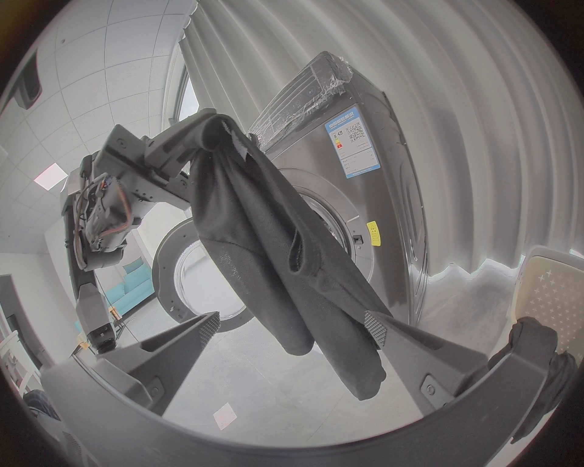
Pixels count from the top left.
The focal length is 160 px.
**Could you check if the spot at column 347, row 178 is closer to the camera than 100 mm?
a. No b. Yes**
a

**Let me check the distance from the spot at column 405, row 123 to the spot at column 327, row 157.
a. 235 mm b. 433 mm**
b

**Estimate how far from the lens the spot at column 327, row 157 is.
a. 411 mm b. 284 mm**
b

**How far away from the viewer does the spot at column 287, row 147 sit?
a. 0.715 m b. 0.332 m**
b

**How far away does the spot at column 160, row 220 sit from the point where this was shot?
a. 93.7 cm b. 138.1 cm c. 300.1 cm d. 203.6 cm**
c

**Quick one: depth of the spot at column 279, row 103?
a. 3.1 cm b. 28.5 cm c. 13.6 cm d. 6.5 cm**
b

